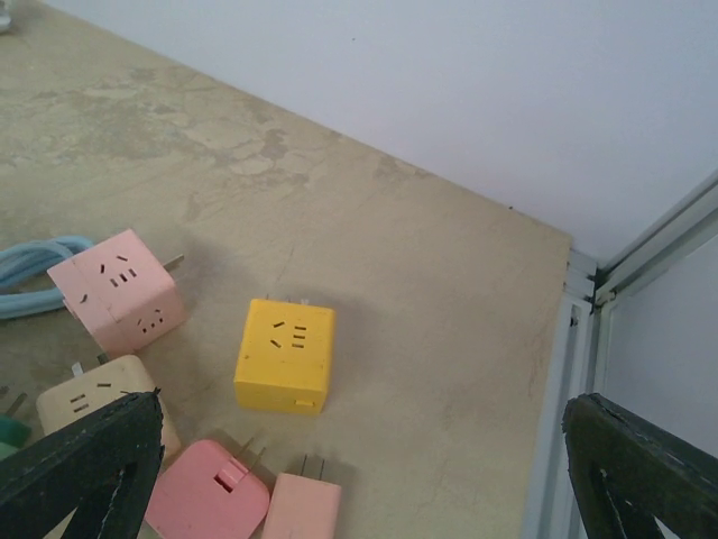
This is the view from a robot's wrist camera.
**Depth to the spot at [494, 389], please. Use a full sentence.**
The image puts the spot at [494, 389] at a depth of 35.7 centimeters.

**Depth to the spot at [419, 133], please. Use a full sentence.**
The image puts the spot at [419, 133] at a depth of 45.7 centimeters.

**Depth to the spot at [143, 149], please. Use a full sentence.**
The image puts the spot at [143, 149] at a depth of 43.0 centimeters.

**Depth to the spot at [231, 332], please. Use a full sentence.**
The image puts the spot at [231, 332] at a depth of 34.4 centimeters.

